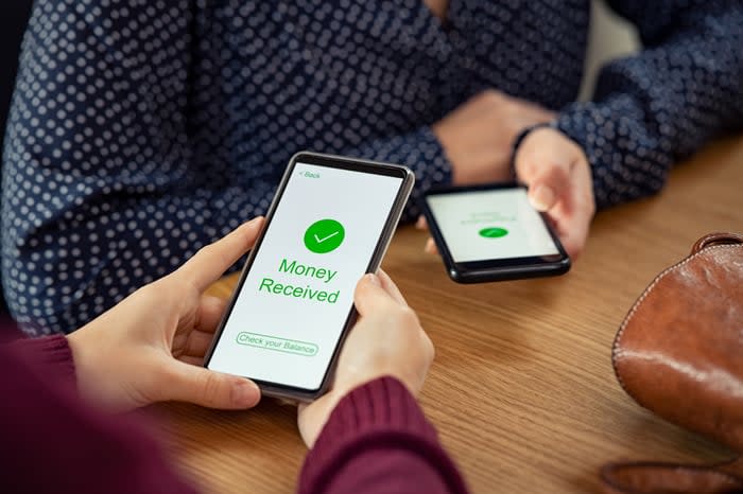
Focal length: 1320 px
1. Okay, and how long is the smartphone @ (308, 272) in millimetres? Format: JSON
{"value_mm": 142}
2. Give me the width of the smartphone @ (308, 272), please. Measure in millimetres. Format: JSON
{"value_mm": 63}
